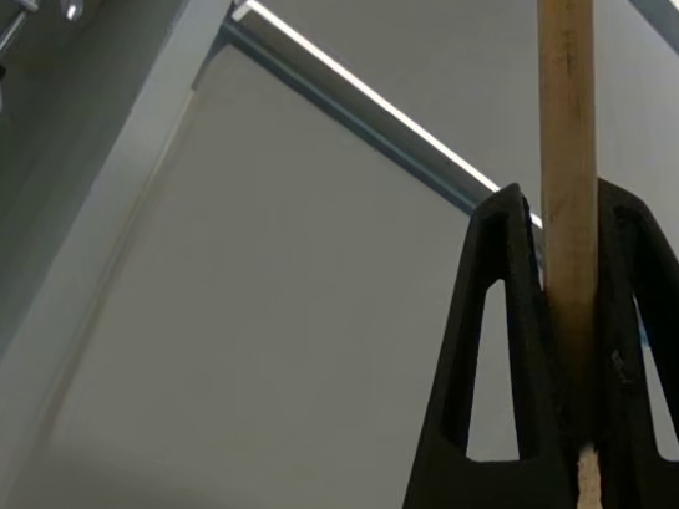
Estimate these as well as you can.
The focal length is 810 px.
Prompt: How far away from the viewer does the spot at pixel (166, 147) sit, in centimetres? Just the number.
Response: 37.7

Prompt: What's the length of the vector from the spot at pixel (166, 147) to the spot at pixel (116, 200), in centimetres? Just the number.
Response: 3.6

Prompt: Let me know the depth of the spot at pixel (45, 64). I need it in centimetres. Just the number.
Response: 43.2

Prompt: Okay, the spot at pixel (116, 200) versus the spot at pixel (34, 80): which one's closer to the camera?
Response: spot at pixel (116, 200)

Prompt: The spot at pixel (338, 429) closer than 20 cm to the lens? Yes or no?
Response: no

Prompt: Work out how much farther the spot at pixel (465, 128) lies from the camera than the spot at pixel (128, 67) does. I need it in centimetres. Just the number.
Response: 9.4

